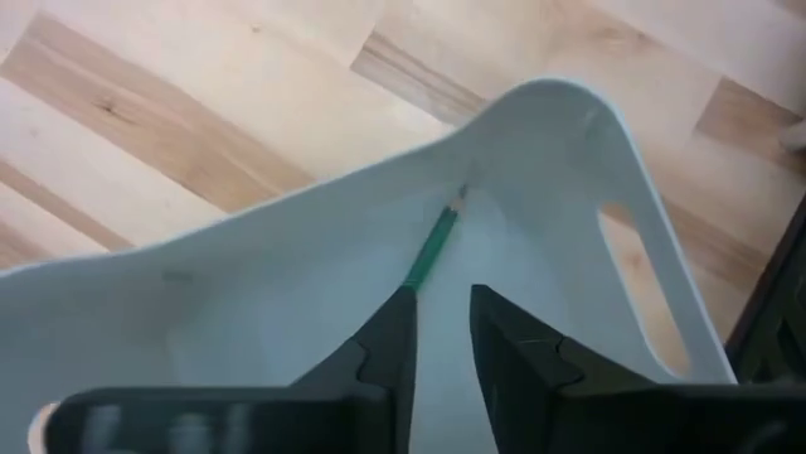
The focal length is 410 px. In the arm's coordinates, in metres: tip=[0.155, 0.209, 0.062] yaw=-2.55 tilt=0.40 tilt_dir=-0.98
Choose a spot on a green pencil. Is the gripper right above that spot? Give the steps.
Green pencil: pixel (432, 246)
Spot straight below the gripper: (428, 275)
Error right in the image ≈ 0.002 m
Error up in the image ≈ 0.014 m
Image right, in the arm's axes = (cos(yaw), sin(yaw)) = (cos(-2.55), sin(-2.55)) = (-0.830, -0.558)
Image up, in the arm's axes = (-sin(yaw), cos(yaw)) = (0.558, -0.830)
Move = error right × image right + error up × image up = 0.002 × (-0.830, -0.558) + 0.014 × (0.558, -0.830) = (0.006, -0.013) m
Goal = tip + move = (0.155, 0.209) + (0.006, -0.013) = (0.161, 0.196) m
Distance to move = √(0.006² + (-0.013)²) = 0.014 m
Lined up (within 0.02 m)? 0.014 < 0.02, so yes
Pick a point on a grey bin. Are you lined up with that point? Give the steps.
Grey bin: pixel (252, 271)
Spot straight below the gripper: (428, 275)
Error right in the image ≈ -0.081 m
Error up in the image ≈ 0.003 m
Image right, in the arm's axes = (cos(yaw), sin(yaw)) = (cos(-2.55), sin(-2.55)) = (-0.830, -0.558)
Image up, in the arm's axes = (-sin(yaw), cos(yaw)) = (0.558, -0.830)
Move = error right × image right + error up × image up = -0.081 × (-0.830, -0.558) + 0.003 × (0.558, -0.830) = (0.069, 0.043) m
Goal = tip + move = (0.155, 0.209) + (0.069, 0.043) = (0.224, 0.252) m
Distance to move = √(0.069² + 0.043²) = 0.081 m
Lined up (within 0.02 m)? 0.081 ≥ 0.02, so no
